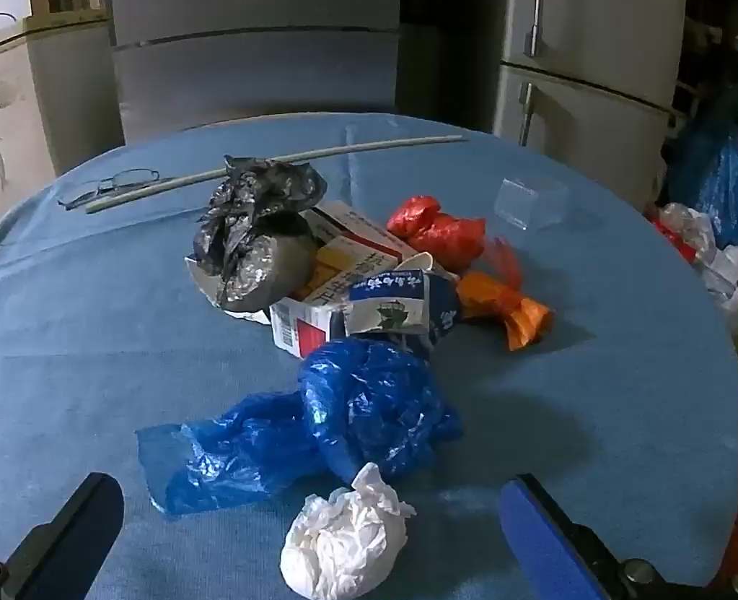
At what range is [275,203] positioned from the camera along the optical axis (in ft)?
0.792

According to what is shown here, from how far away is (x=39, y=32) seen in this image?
0.680 metres

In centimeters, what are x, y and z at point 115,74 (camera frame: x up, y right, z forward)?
(48.0, -49.0, 71.5)

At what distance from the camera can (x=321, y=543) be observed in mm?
154

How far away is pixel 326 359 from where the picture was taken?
193 millimetres

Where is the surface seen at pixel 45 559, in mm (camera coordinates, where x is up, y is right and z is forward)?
(-46, -57, 53)

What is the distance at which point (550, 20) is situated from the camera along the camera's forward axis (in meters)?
0.767

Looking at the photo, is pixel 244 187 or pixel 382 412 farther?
pixel 244 187

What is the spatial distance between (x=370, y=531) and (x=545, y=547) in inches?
3.24

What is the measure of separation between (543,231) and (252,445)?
38.6 centimetres

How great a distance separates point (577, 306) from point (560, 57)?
77.0 centimetres

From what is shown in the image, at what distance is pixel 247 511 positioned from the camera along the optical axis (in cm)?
18.8

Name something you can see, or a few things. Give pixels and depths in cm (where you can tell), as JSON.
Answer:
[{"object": "clear plastic stand", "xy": [529, 201]}, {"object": "orange bag", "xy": [508, 305], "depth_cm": 29.7}, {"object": "blue-white carton", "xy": [393, 302], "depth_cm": 24.1}, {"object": "long thin rod", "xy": [358, 148], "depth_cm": 60.4}, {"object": "blue cloth", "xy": [35, 375], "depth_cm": 24.0}, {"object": "white crumpled tissue", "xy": [343, 547], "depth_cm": 14.9}]

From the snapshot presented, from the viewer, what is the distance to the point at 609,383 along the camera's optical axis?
277 millimetres

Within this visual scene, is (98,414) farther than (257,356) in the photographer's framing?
No

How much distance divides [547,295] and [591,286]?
6.0 cm

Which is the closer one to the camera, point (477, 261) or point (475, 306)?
point (475, 306)

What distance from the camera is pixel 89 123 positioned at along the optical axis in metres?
0.978
